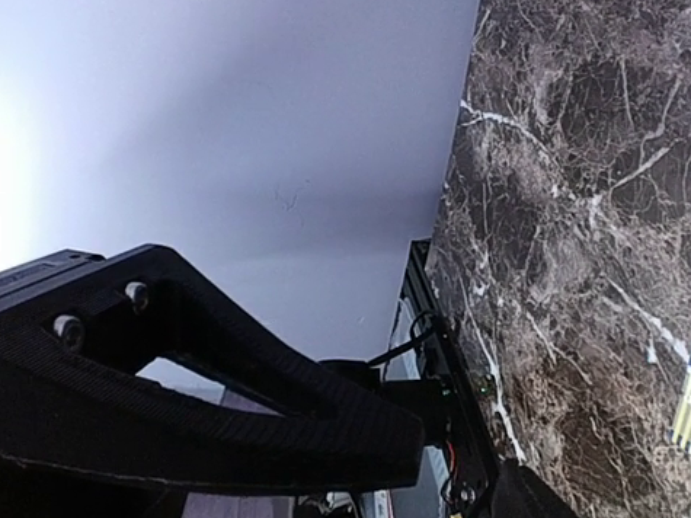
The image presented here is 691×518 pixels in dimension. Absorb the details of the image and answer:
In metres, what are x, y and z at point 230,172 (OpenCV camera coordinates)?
(-0.119, -0.089, 0.502)

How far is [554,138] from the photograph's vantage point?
285 millimetres

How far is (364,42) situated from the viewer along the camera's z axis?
0.441m

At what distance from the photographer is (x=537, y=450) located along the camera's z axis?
0.962 ft

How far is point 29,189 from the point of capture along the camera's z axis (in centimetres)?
47.8

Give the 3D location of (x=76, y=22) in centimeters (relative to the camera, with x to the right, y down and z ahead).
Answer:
(-25.9, -22.3, 39.2)

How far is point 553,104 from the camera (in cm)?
28.3

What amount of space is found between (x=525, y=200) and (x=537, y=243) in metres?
0.034

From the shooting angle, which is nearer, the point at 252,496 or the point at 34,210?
the point at 252,496

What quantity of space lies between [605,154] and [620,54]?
0.178 ft

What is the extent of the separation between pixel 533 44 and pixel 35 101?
464 mm

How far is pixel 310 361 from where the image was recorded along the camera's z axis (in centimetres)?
9.8

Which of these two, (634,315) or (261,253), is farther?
(261,253)

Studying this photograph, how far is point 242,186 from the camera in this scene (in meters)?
0.514

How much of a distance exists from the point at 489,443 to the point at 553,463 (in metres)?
0.093

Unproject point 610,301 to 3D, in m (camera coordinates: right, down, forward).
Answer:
(0.136, 0.023, 0.231)

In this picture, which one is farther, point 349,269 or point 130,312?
point 349,269

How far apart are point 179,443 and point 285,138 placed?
44.6 cm

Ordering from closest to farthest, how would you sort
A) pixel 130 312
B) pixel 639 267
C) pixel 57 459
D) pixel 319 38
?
pixel 57 459 < pixel 130 312 < pixel 639 267 < pixel 319 38

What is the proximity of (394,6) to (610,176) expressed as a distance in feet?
0.947

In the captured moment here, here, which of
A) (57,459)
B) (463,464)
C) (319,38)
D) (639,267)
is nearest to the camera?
(57,459)

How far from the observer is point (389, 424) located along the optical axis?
8.2 centimetres

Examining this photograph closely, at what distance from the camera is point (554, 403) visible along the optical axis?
0.911 ft
